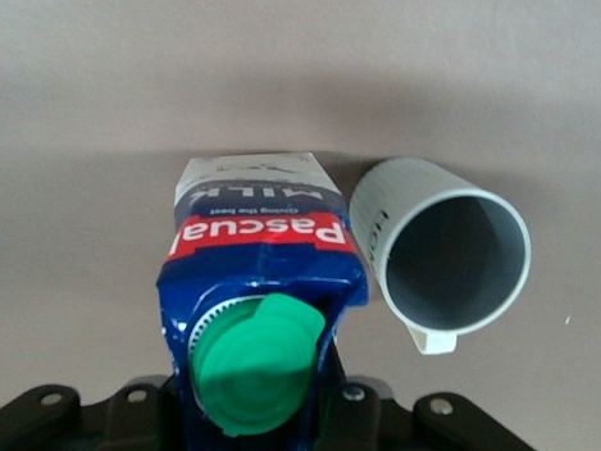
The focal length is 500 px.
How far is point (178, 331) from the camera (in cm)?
11.9
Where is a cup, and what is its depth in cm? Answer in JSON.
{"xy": [452, 272], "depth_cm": 32.1}
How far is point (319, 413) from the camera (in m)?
0.122
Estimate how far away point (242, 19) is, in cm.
30.5
